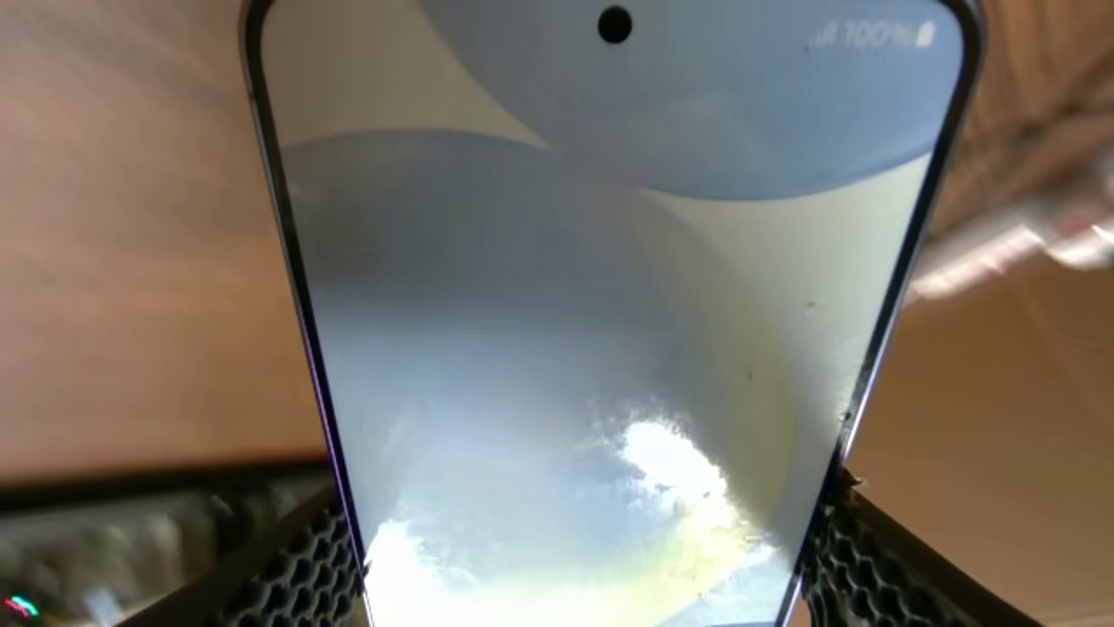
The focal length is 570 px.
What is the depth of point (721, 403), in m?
0.077
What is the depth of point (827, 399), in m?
0.077
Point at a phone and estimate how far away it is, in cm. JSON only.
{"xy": [604, 190], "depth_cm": 6.4}
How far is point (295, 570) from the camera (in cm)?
7.1
